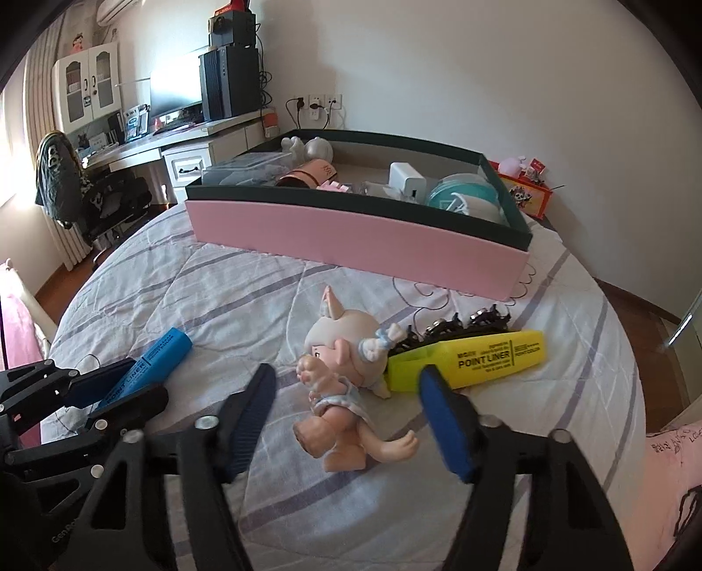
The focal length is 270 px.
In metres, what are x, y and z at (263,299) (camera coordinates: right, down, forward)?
(-0.055, -0.001, 0.175)

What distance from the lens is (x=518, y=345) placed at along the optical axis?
0.430 ft

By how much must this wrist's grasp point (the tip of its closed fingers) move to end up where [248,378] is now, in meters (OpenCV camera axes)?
(-0.053, 0.005, 0.004)

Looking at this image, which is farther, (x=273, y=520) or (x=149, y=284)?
(x=149, y=284)

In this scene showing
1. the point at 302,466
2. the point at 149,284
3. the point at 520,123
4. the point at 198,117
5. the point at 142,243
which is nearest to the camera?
the point at 302,466

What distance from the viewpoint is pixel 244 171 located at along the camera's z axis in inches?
8.06

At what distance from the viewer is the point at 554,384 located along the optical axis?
125 mm

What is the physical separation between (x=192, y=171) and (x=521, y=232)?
118.6cm

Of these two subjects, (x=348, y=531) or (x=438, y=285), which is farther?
(x=438, y=285)

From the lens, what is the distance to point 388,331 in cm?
9.9

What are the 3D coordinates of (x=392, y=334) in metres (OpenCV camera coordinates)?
(0.017, 0.012, 0.098)

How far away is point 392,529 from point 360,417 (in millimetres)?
55

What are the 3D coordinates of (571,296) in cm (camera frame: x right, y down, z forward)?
(20.4, -0.4, 18.1)

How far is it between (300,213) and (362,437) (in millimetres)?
147

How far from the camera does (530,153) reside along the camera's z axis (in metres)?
0.955

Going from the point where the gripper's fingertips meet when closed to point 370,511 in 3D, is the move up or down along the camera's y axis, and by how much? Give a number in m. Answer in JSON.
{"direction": "down", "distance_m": 0.052}

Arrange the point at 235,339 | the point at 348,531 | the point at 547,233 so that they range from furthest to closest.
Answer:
1. the point at 547,233
2. the point at 235,339
3. the point at 348,531

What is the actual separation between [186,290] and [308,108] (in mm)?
1325

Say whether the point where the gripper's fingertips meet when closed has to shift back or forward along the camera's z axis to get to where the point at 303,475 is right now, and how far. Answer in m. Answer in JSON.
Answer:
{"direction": "back", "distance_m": 0.029}

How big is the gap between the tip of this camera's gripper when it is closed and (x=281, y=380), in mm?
35

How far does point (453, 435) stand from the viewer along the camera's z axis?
72 millimetres

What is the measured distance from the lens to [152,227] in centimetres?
24.8

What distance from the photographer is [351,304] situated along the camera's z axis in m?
0.175

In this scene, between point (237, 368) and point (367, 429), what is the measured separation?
81 millimetres

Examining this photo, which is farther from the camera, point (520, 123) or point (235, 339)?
point (520, 123)

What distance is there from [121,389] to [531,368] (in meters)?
0.242

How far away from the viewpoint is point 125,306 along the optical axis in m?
0.164
